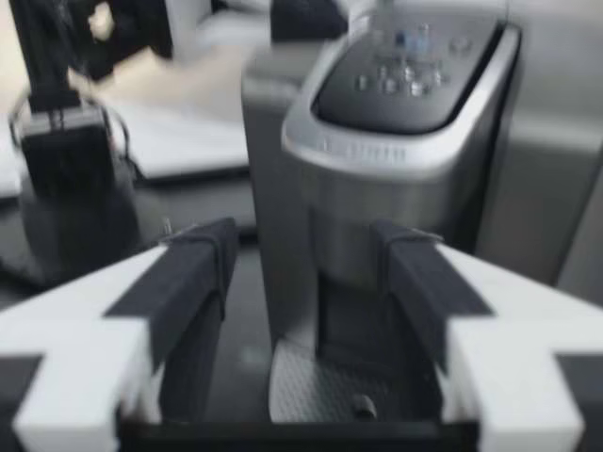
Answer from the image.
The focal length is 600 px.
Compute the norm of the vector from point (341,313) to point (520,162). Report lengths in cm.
20.6
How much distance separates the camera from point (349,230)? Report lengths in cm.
34.2
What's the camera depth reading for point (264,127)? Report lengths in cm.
41.7
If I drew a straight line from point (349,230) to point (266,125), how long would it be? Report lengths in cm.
11.5
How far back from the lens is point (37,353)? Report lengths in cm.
6.4
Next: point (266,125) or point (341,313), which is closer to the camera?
point (266,125)
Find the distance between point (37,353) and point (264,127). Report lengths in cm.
36.3
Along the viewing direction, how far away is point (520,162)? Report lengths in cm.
36.2
